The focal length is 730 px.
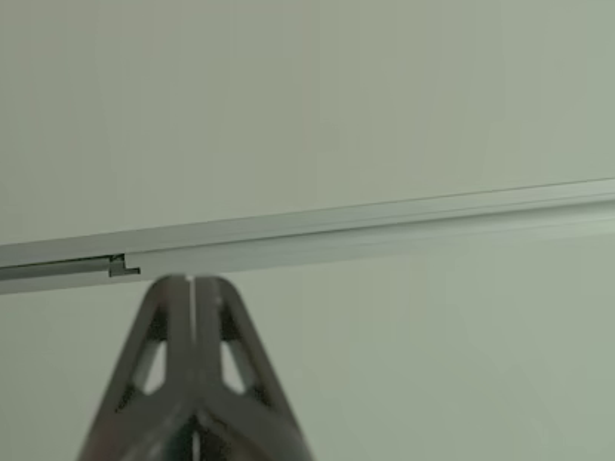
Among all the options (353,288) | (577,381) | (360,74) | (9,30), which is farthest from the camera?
(577,381)

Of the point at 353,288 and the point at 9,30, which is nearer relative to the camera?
the point at 9,30

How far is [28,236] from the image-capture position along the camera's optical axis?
2.367 ft

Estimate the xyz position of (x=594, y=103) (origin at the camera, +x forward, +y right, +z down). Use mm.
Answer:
(792, 293, -131)

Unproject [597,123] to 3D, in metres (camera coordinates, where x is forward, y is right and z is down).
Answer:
(0.806, 0.301, -0.112)

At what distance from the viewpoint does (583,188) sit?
2.774 feet

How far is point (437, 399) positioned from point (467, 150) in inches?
13.68

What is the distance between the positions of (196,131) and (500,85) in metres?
0.308

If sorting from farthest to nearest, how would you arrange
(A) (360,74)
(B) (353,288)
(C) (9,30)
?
1. (B) (353,288)
2. (A) (360,74)
3. (C) (9,30)

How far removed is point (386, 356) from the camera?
2.981ft

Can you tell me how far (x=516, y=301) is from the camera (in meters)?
0.909

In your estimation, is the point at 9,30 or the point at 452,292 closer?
the point at 9,30

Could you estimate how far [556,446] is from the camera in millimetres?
1051

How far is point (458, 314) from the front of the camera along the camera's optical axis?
0.902 m

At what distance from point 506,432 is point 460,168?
0.417 m

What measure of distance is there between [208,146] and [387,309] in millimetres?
304

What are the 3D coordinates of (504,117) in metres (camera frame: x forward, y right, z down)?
(0.777, 0.199, -0.115)

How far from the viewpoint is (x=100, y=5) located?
2.059 feet

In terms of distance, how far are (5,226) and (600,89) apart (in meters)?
0.626

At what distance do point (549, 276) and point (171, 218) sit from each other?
0.457 meters

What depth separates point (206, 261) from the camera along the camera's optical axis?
0.783 m

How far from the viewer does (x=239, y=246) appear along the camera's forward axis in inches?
31.03
